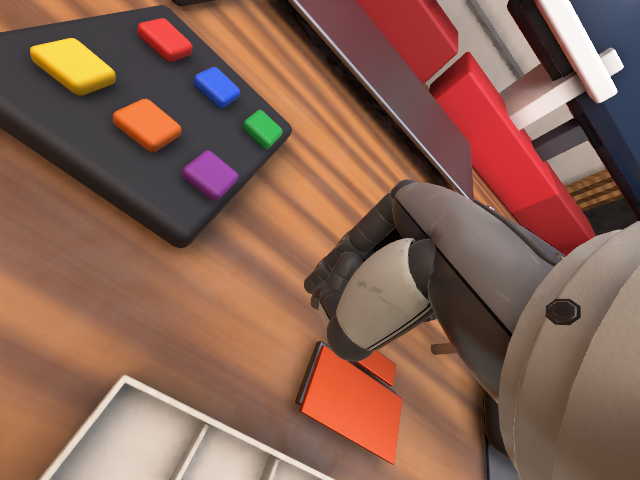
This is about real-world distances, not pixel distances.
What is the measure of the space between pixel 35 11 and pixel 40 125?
12.7cm

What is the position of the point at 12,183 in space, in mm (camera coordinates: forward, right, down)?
(151, -177, -32)

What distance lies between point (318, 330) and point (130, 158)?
0.19 meters

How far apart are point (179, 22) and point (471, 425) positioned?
0.53 m

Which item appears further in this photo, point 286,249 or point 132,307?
point 286,249

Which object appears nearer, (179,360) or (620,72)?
(179,360)

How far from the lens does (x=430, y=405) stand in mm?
283

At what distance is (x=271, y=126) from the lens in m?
0.24

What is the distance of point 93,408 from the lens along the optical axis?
5.38 inches

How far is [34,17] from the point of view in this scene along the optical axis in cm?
19.3

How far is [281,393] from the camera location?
0.642 feet

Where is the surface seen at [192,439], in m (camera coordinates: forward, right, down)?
(0.150, -0.073, 0.114)

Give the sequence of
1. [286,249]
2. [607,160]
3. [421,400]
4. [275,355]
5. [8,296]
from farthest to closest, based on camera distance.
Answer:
[607,160]
[421,400]
[286,249]
[275,355]
[8,296]

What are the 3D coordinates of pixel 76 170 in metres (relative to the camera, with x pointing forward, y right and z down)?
(0.156, -0.145, -0.041)

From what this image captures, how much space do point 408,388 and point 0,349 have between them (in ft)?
1.00

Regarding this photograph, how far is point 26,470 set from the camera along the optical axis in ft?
0.39

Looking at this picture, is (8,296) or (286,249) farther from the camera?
(286,249)

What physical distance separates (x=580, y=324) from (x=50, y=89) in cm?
25.2

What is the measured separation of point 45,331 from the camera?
0.14 m

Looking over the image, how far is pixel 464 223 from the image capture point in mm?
70

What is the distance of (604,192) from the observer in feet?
6.06

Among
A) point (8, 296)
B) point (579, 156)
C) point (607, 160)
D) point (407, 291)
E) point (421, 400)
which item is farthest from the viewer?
point (579, 156)

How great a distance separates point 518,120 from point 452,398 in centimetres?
70.4
